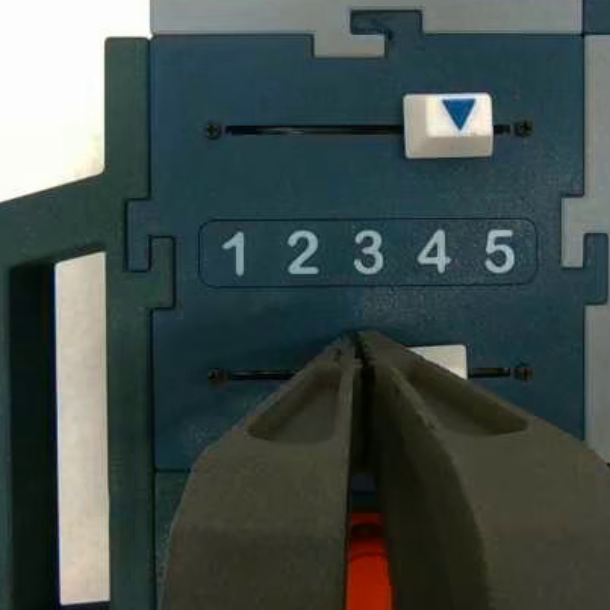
**To push the top slider aside, should the gripper travel along the right or left part of the frame? Format: JSON**
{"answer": "right"}

**Which side should I shove the top slider from, left or right, so it slides out of the frame across the more distant side edge? Format: JSON**
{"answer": "right"}

